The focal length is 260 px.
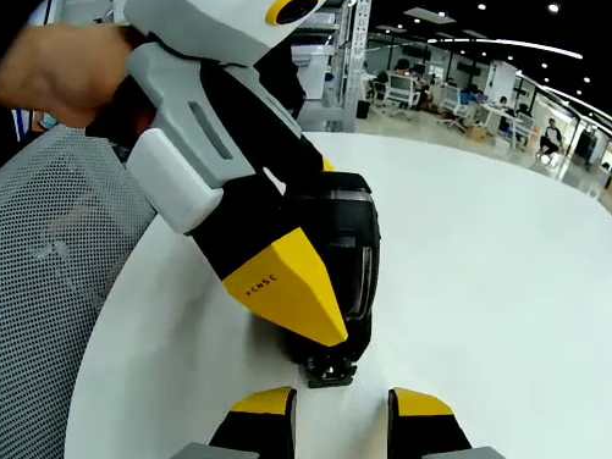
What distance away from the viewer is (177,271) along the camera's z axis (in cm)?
19.7

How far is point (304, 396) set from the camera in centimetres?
11.8

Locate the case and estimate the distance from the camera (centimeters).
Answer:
(343, 258), 9.7 centimeters

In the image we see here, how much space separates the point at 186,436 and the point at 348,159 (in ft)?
1.284

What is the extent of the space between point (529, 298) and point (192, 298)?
0.934 feet

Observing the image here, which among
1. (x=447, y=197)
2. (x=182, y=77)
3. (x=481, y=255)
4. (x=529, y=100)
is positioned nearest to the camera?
(x=182, y=77)

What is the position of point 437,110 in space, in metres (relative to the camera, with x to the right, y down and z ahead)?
(2.343, -2.326, 4.025)

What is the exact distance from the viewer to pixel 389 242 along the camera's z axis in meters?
0.223

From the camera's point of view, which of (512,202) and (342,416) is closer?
(342,416)

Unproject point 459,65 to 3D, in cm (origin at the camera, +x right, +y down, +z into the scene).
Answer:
(298.4, -361.7, 390.8)

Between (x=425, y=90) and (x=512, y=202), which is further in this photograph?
(x=425, y=90)

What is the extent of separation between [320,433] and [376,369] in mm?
51

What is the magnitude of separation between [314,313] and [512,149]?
16.199 feet

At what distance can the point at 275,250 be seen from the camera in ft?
0.247

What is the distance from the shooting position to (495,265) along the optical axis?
193 millimetres

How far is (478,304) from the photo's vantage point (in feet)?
0.526

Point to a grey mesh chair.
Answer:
(23, 307)

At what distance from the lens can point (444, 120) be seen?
12.803 ft

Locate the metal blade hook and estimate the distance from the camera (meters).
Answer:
[330, 372], 0.117 meters

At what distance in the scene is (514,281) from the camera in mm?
177
